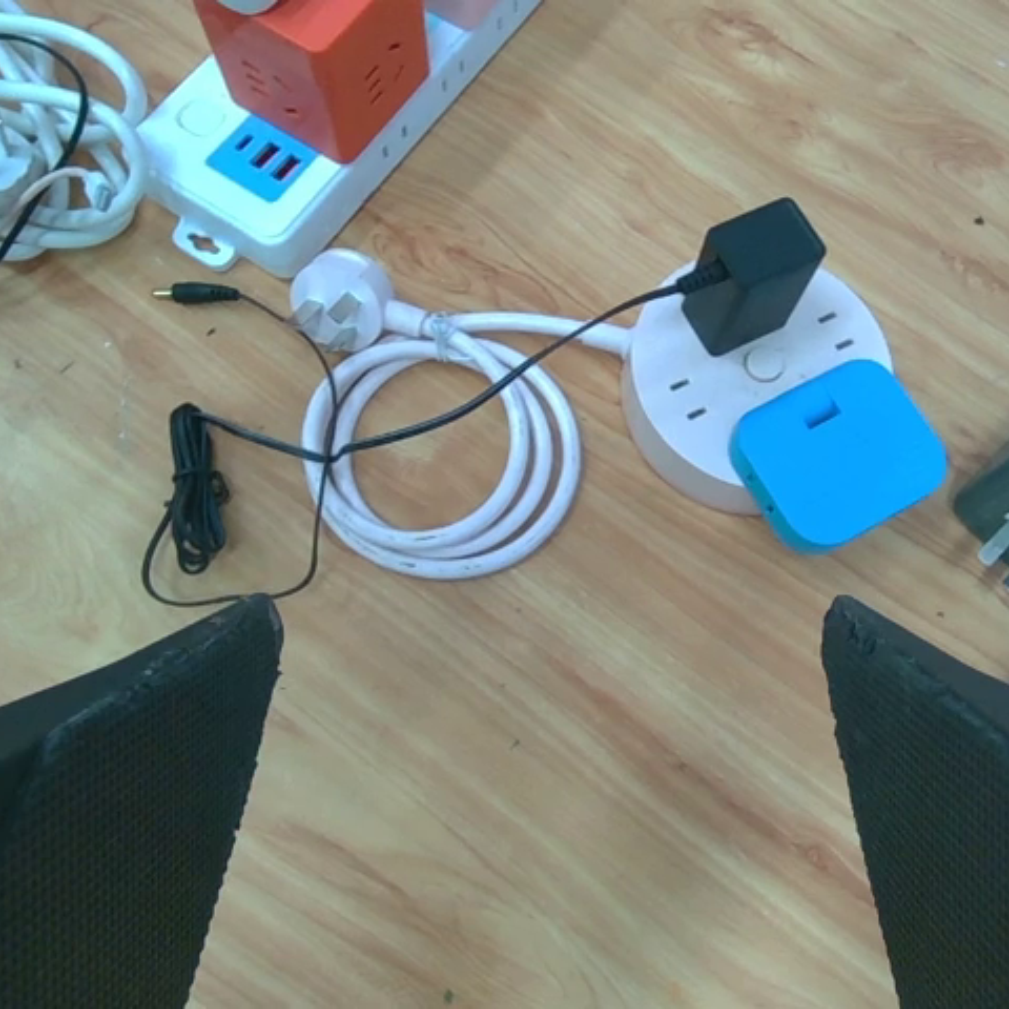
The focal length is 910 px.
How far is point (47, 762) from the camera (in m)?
0.085
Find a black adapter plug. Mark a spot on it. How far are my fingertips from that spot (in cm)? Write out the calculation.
Where the fingertips would meet: at (548, 618), depth ≈ 14.9 cm
Black adapter plug: at (768, 251), depth ≈ 29.7 cm
Forward = object depth − fingertip depth = 29.7 − 14.9 = 14.8 cm
Right of the fingertips ≈ 6.6 cm
Down from the fingertips ≈ -10.1 cm
Straight-line distance = √(forward² + right² + down²) = √(14.8² + 6.6² + (-10.1)²) = 19.1 cm
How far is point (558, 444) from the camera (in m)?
0.350
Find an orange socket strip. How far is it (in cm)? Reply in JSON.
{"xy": [322, 57], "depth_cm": 30.0}
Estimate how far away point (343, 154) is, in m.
0.346
